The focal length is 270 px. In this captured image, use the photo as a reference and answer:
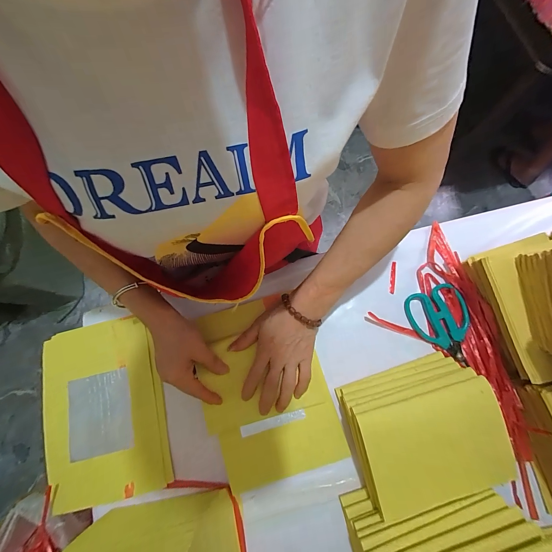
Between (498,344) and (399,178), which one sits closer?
(399,178)

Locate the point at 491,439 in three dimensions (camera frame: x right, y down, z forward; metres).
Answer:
(0.245, 0.186, 0.301)

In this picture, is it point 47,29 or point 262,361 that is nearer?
point 47,29

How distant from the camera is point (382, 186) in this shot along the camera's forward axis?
0.922 feet

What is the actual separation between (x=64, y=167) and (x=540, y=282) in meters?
0.463

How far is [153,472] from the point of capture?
0.345 metres

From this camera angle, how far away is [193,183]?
0.164m

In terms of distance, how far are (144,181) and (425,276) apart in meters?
0.400

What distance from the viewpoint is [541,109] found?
52.09 inches

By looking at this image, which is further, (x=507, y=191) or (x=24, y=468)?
(x=507, y=191)

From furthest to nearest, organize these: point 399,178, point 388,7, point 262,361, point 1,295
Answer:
point 1,295
point 262,361
point 399,178
point 388,7

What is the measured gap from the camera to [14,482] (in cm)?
114.6

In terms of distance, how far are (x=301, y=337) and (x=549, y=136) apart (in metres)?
1.733

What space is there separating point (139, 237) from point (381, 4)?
0.192 m

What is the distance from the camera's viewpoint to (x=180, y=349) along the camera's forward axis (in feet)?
1.066

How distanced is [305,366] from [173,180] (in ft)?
0.916

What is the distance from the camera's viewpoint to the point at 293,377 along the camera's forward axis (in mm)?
348

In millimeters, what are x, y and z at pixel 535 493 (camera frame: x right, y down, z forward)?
(332, 278, 339)

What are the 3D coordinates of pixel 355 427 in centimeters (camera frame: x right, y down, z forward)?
(10.6, 20.2, 35.4)

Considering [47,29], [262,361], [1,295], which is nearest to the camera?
[47,29]

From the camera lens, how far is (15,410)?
1.225 meters

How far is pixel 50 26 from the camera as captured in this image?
0.113 meters

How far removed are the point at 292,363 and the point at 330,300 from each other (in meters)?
0.096
